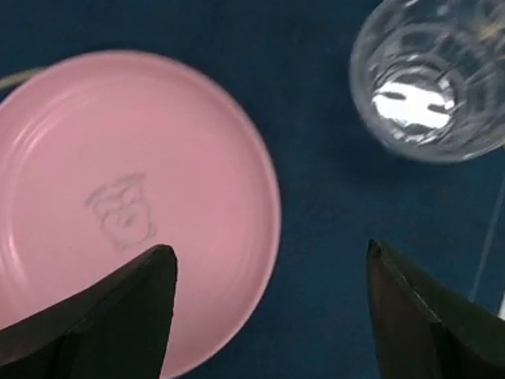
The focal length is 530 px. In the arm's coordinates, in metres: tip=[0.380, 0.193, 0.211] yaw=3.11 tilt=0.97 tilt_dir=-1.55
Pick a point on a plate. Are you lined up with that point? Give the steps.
Plate: at (118, 154)
Going straight down, the gripper lands at: (303, 243)
Error right in the image ≈ -0.116 m
Error up in the image ≈ 0.056 m
Image right, in the arm's axes = (cos(yaw), sin(yaw)) = (cos(3.11), sin(3.11)) = (-1.000, 0.032)
Image up, in the arm's axes = (-sin(yaw), cos(yaw)) = (-0.032, -1.000)
Move = error right × image right + error up × image up = -0.116 × (-1.000, 0.032) + 0.056 × (-0.032, -1.000) = (0.114, -0.060) m
Goal = tip + move = (0.380, 0.193) + (0.114, -0.060) = (0.494, 0.133) m
Length of the move = √(0.114² + (-0.060)²) = 0.129 m
Lined up (within 0.02 m)? 0.129 ≥ 0.02, so no
